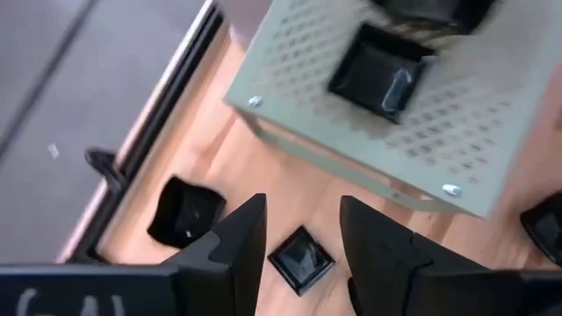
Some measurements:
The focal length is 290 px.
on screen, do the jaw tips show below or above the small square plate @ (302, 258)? Above.
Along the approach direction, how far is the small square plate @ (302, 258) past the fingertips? 19.7 cm.
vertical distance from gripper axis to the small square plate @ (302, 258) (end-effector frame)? Down by 18.2 cm.
